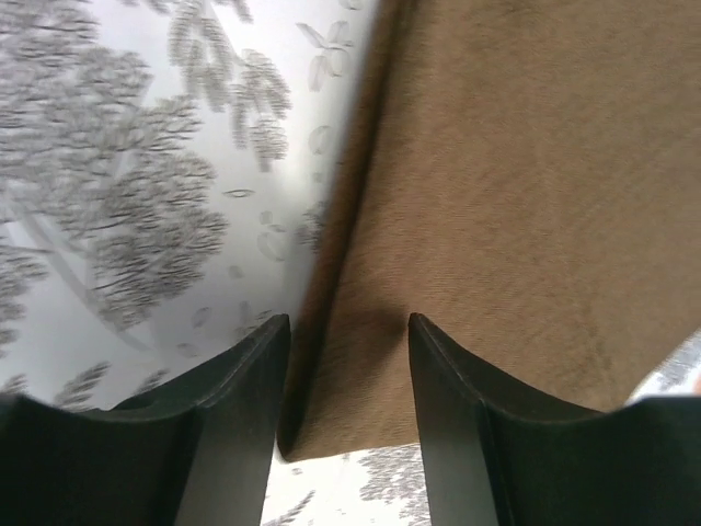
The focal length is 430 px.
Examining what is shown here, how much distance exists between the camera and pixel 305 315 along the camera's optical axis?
0.509 ft

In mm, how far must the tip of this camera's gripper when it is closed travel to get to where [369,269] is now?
21

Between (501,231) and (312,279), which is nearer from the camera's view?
(312,279)

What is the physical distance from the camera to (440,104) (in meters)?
0.140

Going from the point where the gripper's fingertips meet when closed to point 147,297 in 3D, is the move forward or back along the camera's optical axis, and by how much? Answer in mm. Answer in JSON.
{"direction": "back", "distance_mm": 18}

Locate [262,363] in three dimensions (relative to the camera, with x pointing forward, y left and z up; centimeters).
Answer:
(10.7, 2.2, -2.4)

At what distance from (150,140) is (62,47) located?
0.092 feet

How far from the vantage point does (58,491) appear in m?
0.039

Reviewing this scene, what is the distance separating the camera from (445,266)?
16.5 centimetres

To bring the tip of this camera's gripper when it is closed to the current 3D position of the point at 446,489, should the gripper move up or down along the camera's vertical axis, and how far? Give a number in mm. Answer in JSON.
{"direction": "down", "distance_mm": 27}

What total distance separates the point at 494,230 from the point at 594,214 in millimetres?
64

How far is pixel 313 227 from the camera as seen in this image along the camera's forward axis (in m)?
0.148

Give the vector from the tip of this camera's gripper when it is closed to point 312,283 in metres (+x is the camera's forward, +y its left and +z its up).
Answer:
(0.004, 0.012, 0.014)

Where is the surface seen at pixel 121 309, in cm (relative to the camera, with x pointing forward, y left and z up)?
(12.9, 6.9, -1.3)

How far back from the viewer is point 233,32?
12.0 centimetres

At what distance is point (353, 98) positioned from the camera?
0.462ft

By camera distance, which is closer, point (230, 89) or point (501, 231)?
point (230, 89)

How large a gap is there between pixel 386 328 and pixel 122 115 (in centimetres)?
10.6

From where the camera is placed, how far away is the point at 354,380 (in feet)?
0.506

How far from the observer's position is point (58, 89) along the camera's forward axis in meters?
0.107

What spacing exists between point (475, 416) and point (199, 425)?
4.2cm

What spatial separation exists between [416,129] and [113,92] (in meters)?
0.088

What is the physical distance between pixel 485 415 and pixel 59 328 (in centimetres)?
12.0

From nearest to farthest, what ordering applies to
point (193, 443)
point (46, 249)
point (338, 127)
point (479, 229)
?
point (193, 443), point (46, 249), point (338, 127), point (479, 229)

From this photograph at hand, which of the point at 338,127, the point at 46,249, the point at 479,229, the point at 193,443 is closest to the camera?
the point at 193,443

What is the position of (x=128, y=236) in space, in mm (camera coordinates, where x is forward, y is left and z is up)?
(124, 64, 9)

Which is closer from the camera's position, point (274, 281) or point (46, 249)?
point (46, 249)
